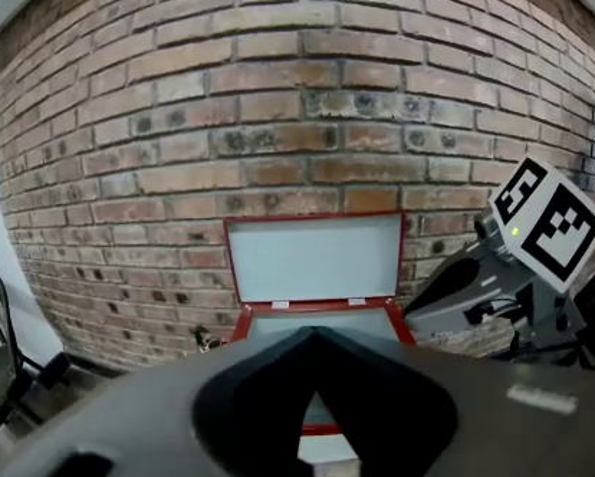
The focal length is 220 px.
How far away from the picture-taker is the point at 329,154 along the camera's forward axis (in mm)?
383

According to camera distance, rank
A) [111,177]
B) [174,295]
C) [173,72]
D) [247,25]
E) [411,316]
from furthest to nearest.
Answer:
[174,295] → [111,177] → [173,72] → [247,25] → [411,316]

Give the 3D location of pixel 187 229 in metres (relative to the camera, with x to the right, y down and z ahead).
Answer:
(-0.238, -0.018, 0.443)

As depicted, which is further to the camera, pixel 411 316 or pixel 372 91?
pixel 372 91

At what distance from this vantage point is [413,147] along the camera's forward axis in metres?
0.369

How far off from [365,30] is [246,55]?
8.86 inches

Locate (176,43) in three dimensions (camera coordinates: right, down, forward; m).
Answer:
(-0.240, -0.370, 0.296)

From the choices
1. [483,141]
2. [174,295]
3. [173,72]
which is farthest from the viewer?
[174,295]

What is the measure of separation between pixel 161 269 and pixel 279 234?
12.27 inches

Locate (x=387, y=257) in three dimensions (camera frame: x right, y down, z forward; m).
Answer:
(0.195, 0.044, 0.449)

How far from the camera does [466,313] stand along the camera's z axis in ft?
0.502

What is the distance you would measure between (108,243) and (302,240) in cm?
49.7

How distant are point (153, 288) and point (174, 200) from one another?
260mm

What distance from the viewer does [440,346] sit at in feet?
1.954

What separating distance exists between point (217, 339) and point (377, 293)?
446mm

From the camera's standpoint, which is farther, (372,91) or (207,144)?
(207,144)

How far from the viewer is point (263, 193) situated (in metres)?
0.411

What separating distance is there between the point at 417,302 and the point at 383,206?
0.842 ft

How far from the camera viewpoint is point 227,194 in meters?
0.414

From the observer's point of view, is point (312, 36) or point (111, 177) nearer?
point (312, 36)

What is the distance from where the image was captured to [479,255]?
17.6cm

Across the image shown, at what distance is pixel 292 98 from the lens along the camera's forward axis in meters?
0.343

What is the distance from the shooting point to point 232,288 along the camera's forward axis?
0.501m
